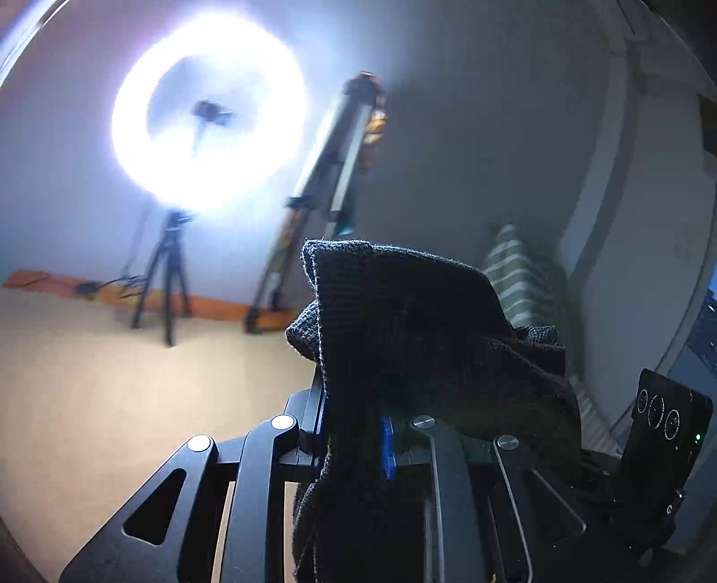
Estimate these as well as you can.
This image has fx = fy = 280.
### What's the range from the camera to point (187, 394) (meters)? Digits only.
0.304

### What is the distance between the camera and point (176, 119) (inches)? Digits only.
11.8

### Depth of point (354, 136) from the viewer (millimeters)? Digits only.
392

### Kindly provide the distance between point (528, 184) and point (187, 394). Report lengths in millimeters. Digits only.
1015

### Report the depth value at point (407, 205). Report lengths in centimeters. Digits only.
58.9

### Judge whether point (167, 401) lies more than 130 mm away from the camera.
yes

